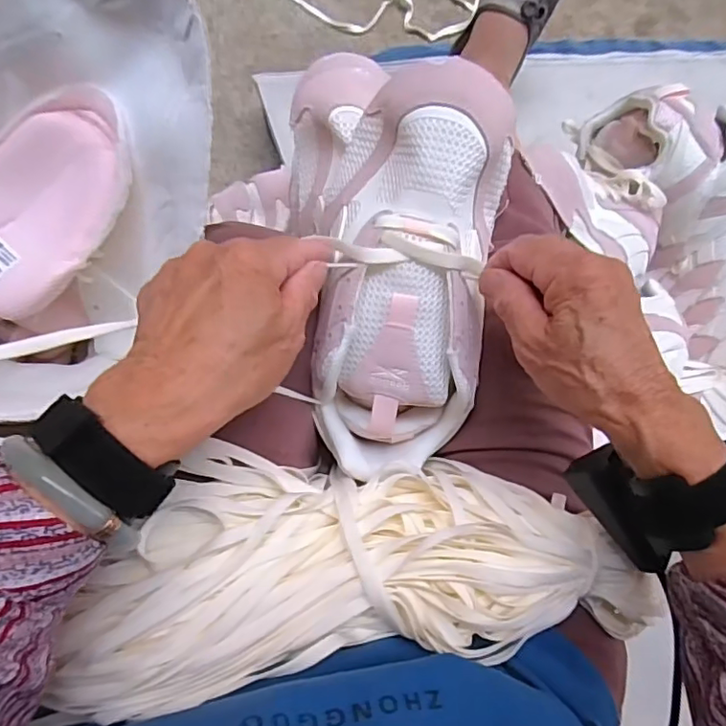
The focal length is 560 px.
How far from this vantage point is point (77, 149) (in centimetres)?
31.5

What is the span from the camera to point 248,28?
0.761m

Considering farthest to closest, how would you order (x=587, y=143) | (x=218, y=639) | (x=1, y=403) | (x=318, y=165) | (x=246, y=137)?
(x=246, y=137), (x=587, y=143), (x=318, y=165), (x=1, y=403), (x=218, y=639)

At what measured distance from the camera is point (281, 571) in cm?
30.1

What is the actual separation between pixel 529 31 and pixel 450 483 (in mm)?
550

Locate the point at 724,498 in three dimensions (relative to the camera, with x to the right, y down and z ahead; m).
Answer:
(0.160, 0.060, 0.236)

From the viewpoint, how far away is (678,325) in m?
0.591

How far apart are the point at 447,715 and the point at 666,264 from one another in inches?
23.78

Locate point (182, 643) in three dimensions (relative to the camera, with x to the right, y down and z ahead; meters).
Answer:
(-0.092, 0.143, 0.277)

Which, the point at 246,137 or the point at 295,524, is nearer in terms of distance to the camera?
the point at 295,524

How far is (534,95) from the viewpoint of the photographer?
77.2 cm

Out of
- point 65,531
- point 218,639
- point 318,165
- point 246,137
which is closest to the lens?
point 65,531

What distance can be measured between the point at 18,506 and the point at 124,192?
0.179 metres

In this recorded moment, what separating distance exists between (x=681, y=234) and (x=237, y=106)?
0.560 metres

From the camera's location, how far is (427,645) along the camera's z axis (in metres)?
0.299

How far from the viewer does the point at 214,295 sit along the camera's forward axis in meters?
0.251

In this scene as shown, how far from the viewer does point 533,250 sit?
292 millimetres

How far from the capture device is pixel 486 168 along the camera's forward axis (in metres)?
0.329

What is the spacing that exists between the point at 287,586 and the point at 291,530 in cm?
3.2

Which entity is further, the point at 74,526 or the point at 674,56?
the point at 674,56

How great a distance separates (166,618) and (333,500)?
4.27 inches

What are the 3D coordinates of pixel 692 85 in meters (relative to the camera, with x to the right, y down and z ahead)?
(0.448, -0.373, 0.771)
